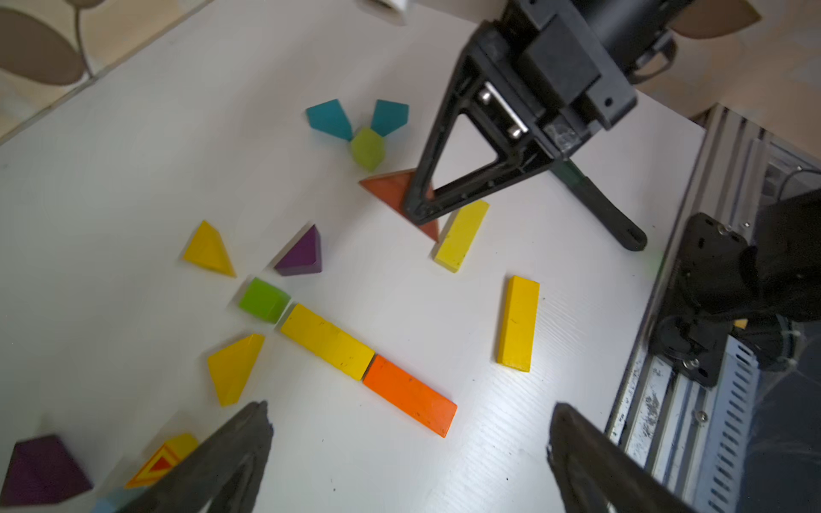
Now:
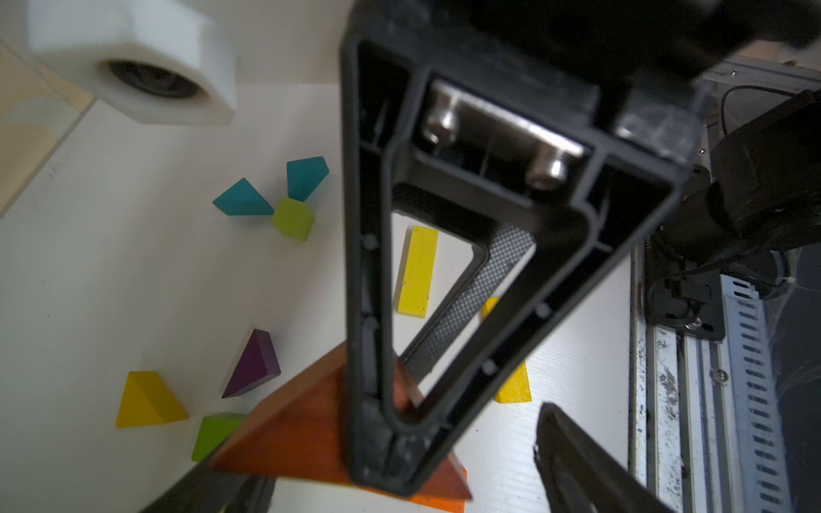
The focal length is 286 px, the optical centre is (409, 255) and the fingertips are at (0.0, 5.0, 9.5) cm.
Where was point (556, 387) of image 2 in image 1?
[553, 369]
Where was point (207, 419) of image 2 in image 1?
[258, 279]
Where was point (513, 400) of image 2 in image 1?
[513, 365]
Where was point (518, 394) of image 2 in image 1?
[520, 362]
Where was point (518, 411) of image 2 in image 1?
[513, 378]
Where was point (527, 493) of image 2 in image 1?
[502, 446]
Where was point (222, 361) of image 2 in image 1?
[278, 242]
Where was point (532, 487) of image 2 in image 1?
[507, 443]
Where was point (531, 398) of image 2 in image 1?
[529, 369]
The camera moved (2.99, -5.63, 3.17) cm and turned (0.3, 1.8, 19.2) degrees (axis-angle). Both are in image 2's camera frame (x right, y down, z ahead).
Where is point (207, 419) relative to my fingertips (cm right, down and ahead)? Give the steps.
In image 1: (258, 279)
Lens distortion: small, but non-square pixels can throw off triangulation
Depth ≈ 23.7 cm
Right of the camera ≈ -16.8 cm
Down from the camera ≈ 12.7 cm
Offset = (right, down, depth) - fingertips = (-16.8, 12.7, 23.7) - (0.0, 5.0, 9.5) = (-16.8, 7.7, 14.2) cm
Would the fingertips close on that exact spot? no
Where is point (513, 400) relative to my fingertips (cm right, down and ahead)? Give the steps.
In image 1: (513, 365)
Lens distortion: small
With the camera's turn undone = (513, 365) rotated by (-0.3, -1.8, -19.2) degrees = (533, 327)
Shift in y = 327 - 400 = -73 px
Pixels from centre = 327 - 255 = 72 px
Depth = (focal length * move down - pixels from centre * move ahead) / shift = (286 * (-5.63) - 72 * 3.17) / (-73) = (-1610.18 - 228.24) / (-73) = -1838.42 / (-73) = 25.2 cm
Right of the camera ≈ 9.1 cm
Down from the camera ≈ 11.9 cm
Offset = (right, down, depth) - fingertips = (9.1, 11.9, 25.2) - (0.0, 5.0, 9.5) = (9.1, 6.9, 15.7) cm
Would the fingertips close on that exact spot? no
